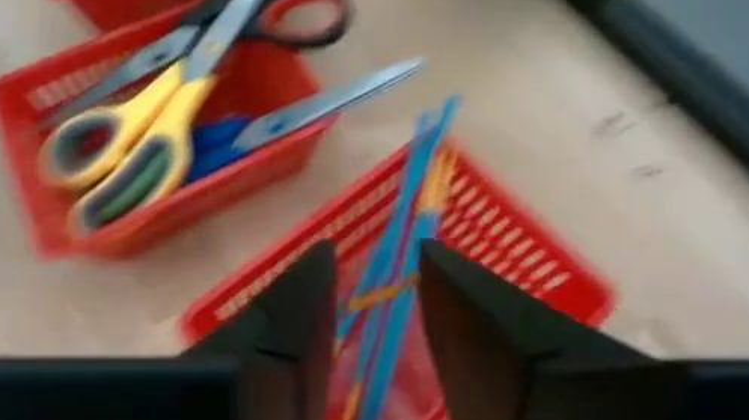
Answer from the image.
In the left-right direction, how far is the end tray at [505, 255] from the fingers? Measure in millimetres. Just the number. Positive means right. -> 75
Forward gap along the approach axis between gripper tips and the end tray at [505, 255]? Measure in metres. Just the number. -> 0.111
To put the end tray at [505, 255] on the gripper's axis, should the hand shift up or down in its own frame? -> down
